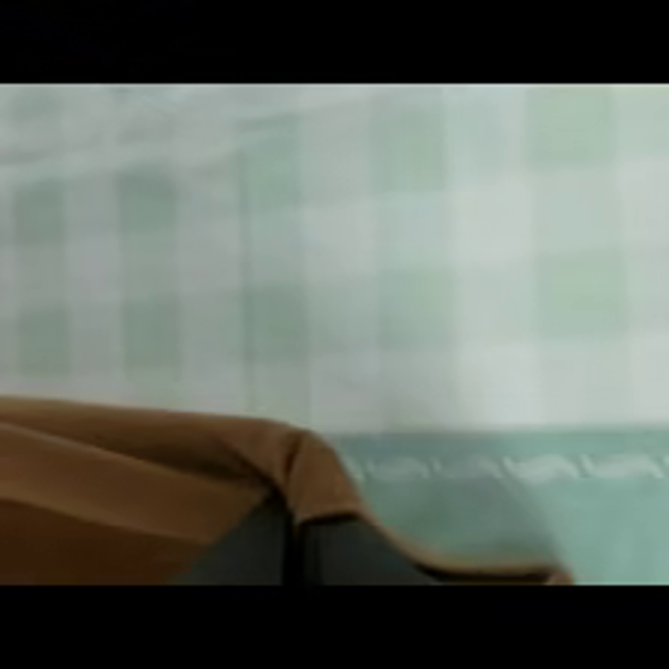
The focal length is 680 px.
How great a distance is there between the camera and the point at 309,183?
14.74 inches

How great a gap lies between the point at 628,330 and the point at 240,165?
221 millimetres

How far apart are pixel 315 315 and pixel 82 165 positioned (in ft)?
0.59

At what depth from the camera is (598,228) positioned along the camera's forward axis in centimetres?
32.4

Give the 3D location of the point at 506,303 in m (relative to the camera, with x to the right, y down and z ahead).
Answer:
(0.106, -0.034, 0.336)

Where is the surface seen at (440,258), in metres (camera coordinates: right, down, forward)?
(0.076, -0.058, 0.347)

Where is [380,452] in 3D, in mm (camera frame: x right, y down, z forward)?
(47, 42, 358)

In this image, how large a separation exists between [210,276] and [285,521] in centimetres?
24.8

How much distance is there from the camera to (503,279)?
0.34m

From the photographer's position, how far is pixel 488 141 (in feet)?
1.12

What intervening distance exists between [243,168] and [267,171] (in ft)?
0.05

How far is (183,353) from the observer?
1.325 ft

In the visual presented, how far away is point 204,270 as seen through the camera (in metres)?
0.40

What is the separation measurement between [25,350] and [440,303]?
0.879 feet

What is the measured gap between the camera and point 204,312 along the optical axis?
0.40 meters

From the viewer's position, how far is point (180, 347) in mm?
404

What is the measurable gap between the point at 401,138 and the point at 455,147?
28 millimetres

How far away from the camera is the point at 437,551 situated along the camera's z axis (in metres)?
0.35
